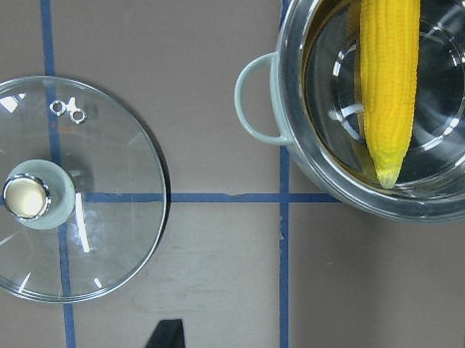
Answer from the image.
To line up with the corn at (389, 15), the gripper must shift right.
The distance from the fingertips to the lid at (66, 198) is 38.5cm.
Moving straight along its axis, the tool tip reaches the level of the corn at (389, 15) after 26.6cm.
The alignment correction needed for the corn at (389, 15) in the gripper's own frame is 6.5cm to the right and 15.6cm up.
